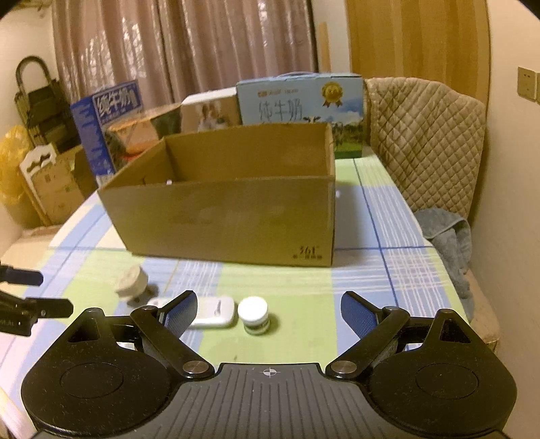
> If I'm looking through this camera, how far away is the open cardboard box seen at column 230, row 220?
0.291 m.
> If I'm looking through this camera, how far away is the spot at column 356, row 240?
0.348 m.
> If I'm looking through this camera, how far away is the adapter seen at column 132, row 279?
0.286 m.
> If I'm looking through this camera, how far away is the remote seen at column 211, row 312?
0.266 m.
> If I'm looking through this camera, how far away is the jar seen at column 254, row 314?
0.240 m.
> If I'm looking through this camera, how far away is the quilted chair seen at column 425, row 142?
0.575 m.
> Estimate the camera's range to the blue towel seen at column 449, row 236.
0.600 m.
